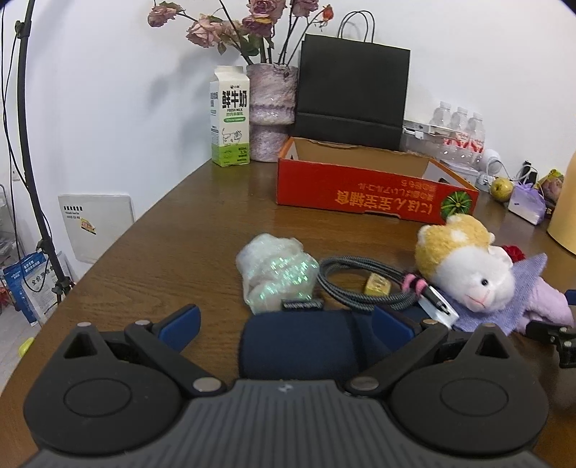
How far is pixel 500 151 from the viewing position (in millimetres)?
642

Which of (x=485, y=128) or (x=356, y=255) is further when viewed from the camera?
(x=485, y=128)

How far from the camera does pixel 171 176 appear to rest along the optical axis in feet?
2.547

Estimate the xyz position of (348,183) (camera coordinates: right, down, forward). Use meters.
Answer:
(0.087, -0.080, 0.368)

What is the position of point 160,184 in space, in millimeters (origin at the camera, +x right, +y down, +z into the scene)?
(-410, -181, 791)

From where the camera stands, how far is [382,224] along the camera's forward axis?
36.9 cm

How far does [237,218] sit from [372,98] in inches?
17.11

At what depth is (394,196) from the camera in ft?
1.214

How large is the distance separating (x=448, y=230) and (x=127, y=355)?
273mm

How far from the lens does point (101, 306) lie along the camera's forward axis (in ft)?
0.640

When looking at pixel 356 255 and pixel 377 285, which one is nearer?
pixel 377 285

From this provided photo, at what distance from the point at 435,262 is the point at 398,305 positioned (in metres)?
0.077

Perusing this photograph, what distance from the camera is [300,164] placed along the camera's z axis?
363 millimetres

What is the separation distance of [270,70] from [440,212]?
452 mm

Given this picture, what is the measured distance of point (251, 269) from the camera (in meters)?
0.196

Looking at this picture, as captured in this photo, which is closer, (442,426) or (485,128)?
(442,426)

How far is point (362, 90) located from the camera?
529 millimetres

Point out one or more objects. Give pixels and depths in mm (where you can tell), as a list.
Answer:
- yellow-and-white plush toy [464,259]: 201 mm
- iridescent crumpled bag [275,270]: 191 mm
- navy zip pouch [299,346]: 154 mm
- black paper bag [351,94]: 538 mm
- milk carton [230,119]: 533 mm
- coiled braided cable [360,277]
